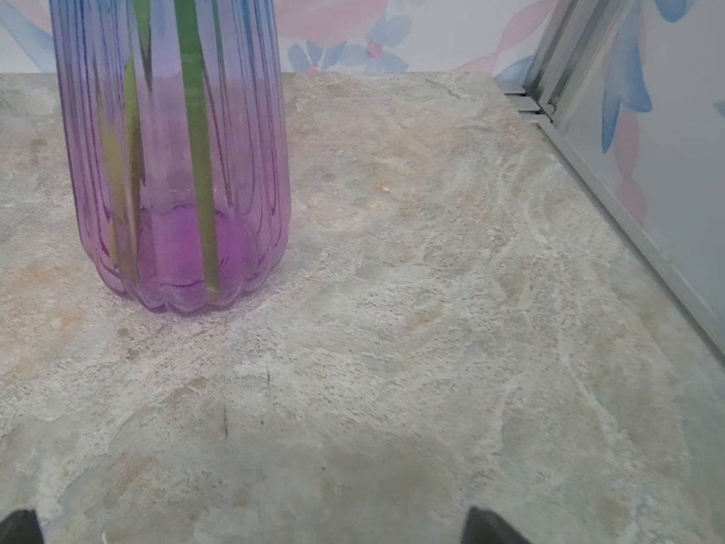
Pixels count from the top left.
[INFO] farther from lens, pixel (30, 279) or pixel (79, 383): pixel (30, 279)
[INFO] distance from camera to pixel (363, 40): 41.7 cm
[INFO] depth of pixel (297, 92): 38.0 cm
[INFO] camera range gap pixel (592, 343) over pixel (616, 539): 6.4 cm
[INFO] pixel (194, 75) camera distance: 15.4 cm
